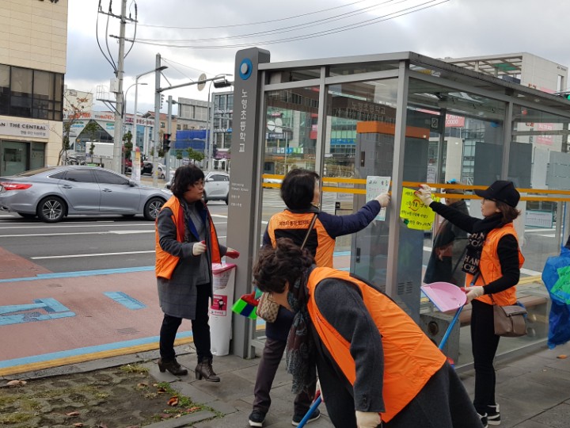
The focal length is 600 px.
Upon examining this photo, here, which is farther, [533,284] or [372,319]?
[533,284]

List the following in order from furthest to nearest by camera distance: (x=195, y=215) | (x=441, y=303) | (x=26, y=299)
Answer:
1. (x=26, y=299)
2. (x=195, y=215)
3. (x=441, y=303)

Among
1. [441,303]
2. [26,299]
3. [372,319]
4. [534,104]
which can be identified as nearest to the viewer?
[372,319]

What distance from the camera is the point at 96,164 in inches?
2270

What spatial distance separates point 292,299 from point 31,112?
121 feet

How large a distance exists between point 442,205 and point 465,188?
872mm

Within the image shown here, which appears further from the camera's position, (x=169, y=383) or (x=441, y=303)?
(x=169, y=383)

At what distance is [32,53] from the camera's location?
116ft

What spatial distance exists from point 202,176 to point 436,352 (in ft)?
8.77

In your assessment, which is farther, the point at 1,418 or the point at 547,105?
the point at 547,105

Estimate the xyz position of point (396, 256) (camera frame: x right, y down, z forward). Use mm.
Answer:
(852, 324, 4578)

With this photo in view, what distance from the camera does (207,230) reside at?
16.0ft

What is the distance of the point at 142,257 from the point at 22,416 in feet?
22.9

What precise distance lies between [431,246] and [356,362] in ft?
11.7

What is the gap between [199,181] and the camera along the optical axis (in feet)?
15.5

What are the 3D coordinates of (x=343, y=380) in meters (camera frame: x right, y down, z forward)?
(0.25, 0.69, 2.51)

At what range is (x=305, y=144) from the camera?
527 centimetres

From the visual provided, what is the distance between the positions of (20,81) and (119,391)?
114 ft

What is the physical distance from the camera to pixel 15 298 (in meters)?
7.50

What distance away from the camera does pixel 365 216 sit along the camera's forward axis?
4.15 m

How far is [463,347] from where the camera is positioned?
559 centimetres

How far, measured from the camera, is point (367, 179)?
4.97 meters

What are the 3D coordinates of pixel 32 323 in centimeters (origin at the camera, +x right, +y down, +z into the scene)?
(-267, 116, 644)
